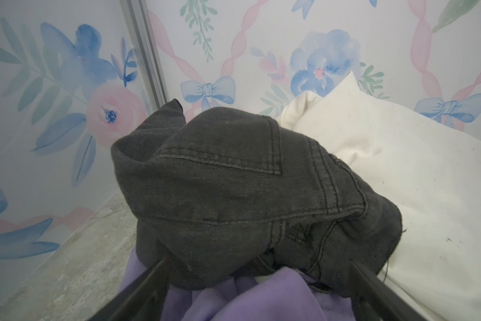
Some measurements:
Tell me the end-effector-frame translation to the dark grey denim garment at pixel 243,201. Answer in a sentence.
Move 0.3 inches to the left, 0.1 inches up and 2.0 inches forward.
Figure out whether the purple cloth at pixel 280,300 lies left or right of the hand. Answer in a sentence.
That's right.
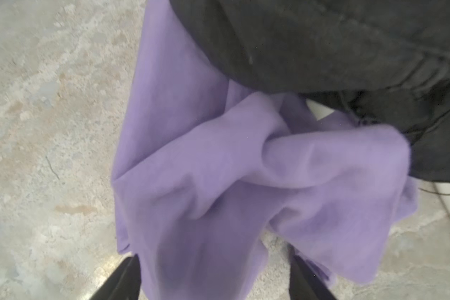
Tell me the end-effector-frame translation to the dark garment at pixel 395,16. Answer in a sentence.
Move 2.6 inches to the right, 3.3 inches up and 1.3 inches forward.
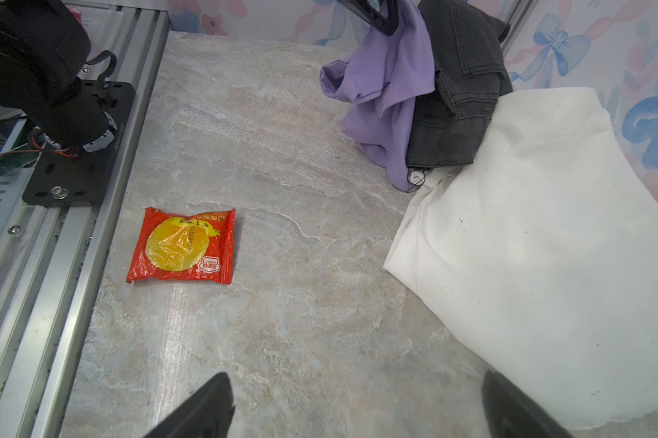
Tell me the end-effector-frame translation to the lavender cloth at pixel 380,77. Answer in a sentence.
Move 1.0 inches to the right, 4.0 inches up and 10.5 inches forward.
